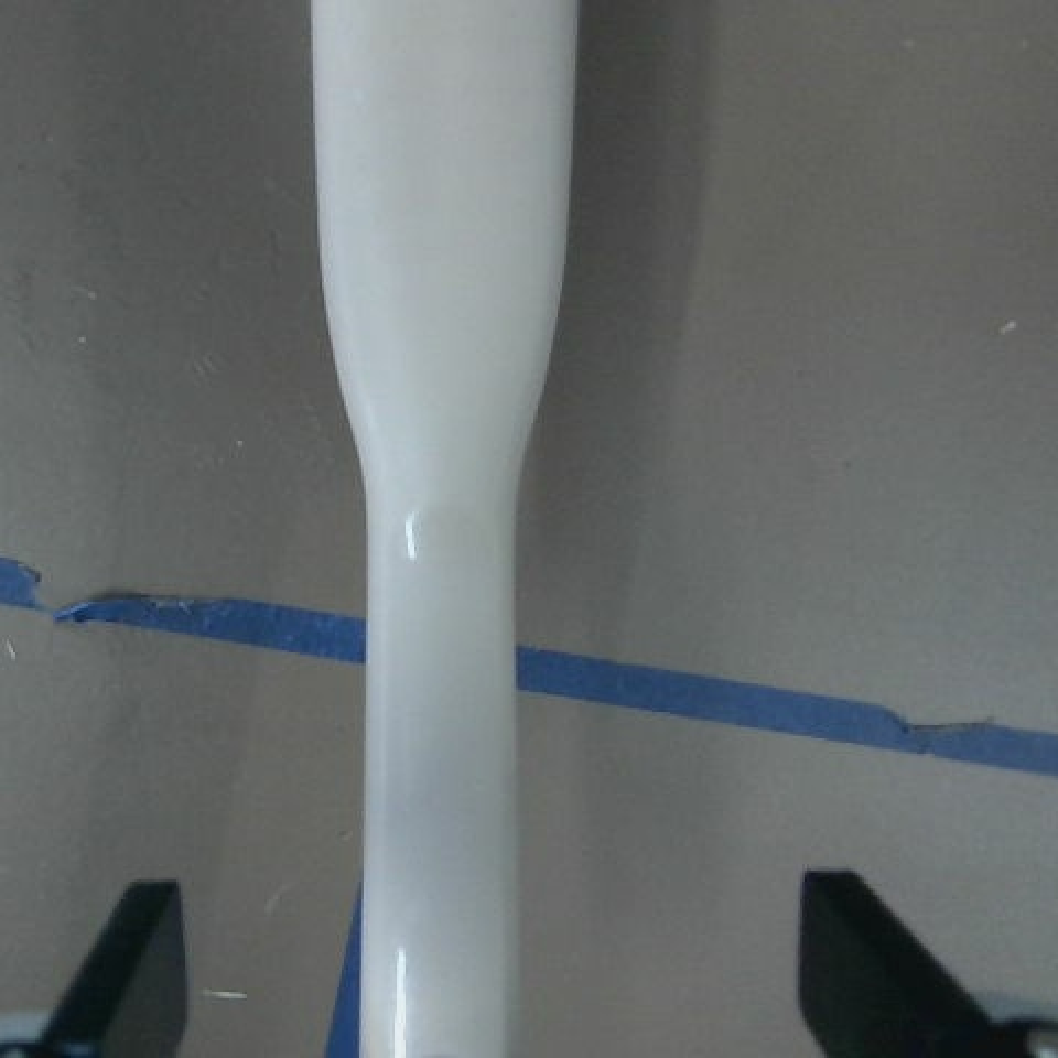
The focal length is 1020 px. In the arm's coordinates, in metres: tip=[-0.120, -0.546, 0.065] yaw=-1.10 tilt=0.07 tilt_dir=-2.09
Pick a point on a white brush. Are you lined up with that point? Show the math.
White brush: at (441, 98)
Where the gripper would land: (487, 905)
Error right in the picture ≈ -0.006 m
Error up in the picture ≈ 0.121 m
Picture right, in the arm's axes = (cos(yaw), sin(yaw)) = (cos(-1.10), sin(-1.10)) = (0.454, -0.891)
Picture up, in the arm's axes = (-sin(yaw), cos(yaw)) = (0.891, 0.454)
Move = error right · picture right + error up · picture up = -0.006 · (0.454, -0.891) + 0.121 · (0.891, 0.454) = (0.105, 0.060) m
Goal = tip + move = (-0.120, -0.546) + (0.105, 0.060) = (-0.015, -0.486) m
Distance to move = √(0.105² + 0.060²) = 0.121 m
Lined up (within 0.02 m)? 0.121 ≥ 0.02, so no
